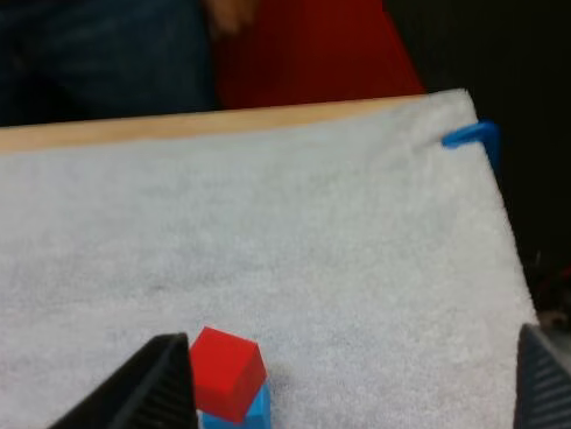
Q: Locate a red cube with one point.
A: (227, 370)
